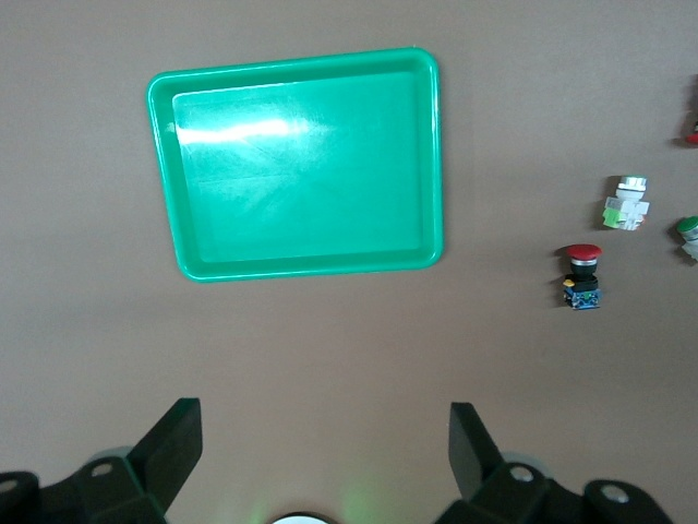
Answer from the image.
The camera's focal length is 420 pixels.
### From this photo, how wide is the green tray? Tell me briefly.
The green tray: about 336 mm.

### How far into the scene is the green tray, counting from the camera? Tell me briefly.
The depth is 523 mm.

